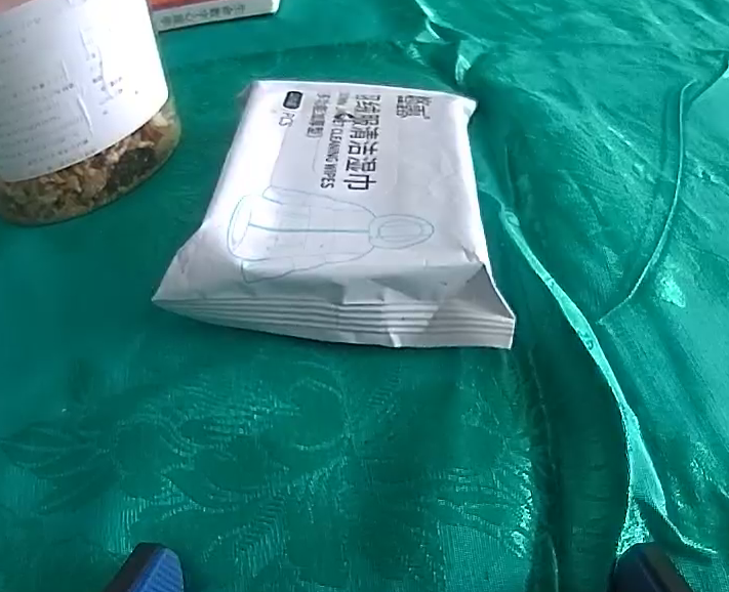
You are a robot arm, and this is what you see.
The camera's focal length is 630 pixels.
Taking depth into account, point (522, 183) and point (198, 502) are 132 mm apart.
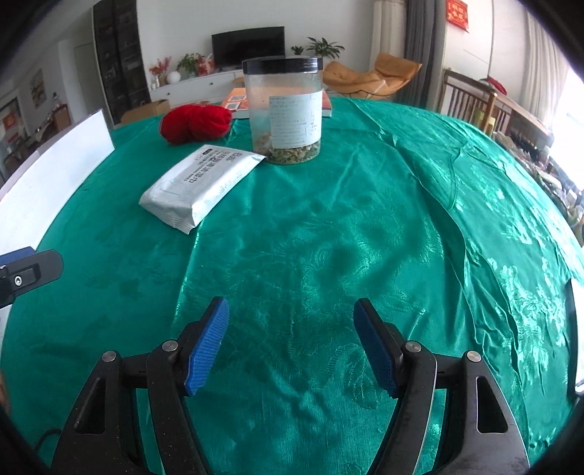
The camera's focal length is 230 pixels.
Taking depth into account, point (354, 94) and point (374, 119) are 1513 mm apart.
